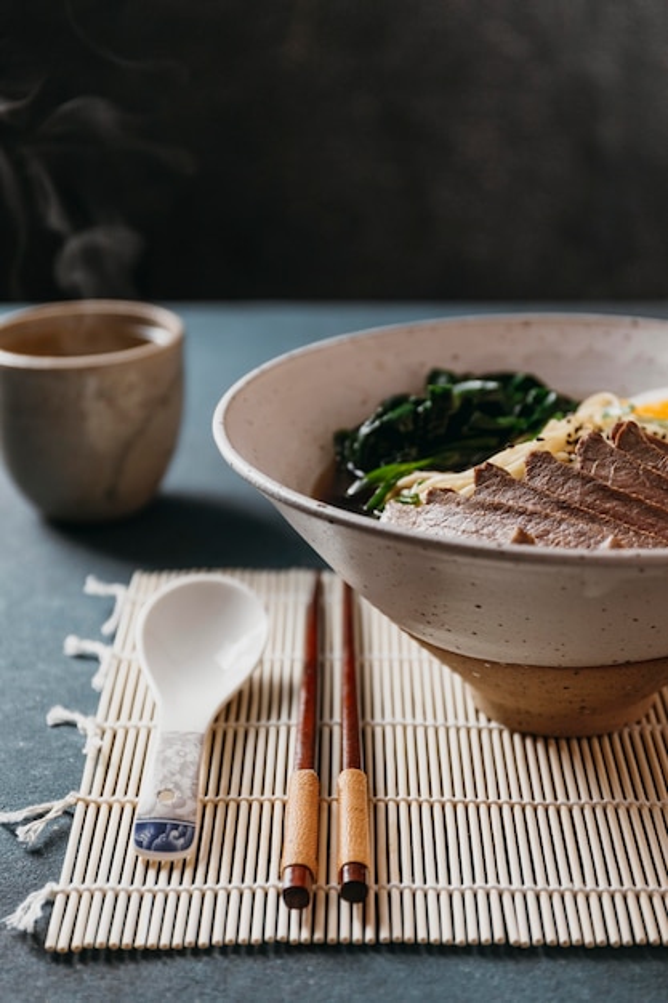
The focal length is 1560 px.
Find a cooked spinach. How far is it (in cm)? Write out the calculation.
Pixel: (441, 430)
Opposite edges: (338, 468), (563, 394)
Apparent span = sqrt((563 - 338)^2 + (468 - 394)^2) = 237 px
True span: about 10.8 cm
Depth = focal length * true span / apparent span = 1560 * 10.8 / 237 = 71.1 cm
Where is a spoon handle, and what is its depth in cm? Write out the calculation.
Pixel: (170, 797)
Opposite edges: (159, 859), (180, 731)
Apparent span = sqrt((180 - 159)^2 + (859 - 731)^2) = 130 px
True span: about 4.6 cm
Depth = focal length * true span / apparent span = 1560 * 4.6 / 130 = 55.2 cm
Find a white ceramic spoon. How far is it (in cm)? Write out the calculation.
Pixel: (188, 696)
Opposite edges: (159, 859), (213, 574)
Apparent span = sqrt((213 - 159)^2 + (859 - 574)^2) = 290 px
True span: about 11.6 cm
Depth = focal length * true span / apparent span = 1560 * 11.6 / 290 = 62.4 cm
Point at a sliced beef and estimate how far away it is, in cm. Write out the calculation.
Pixel: (495, 521)
Opposite edges: (386, 507), (622, 543)
Apparent span = sqrt((622 - 386)^2 + (543 - 507)^2) = 239 px
True span: about 8.4 cm
Depth = focal length * true span / apparent span = 1560 * 8.4 / 239 = 54.8 cm
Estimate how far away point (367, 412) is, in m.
0.705
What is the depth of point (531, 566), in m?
0.487
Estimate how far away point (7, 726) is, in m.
0.616
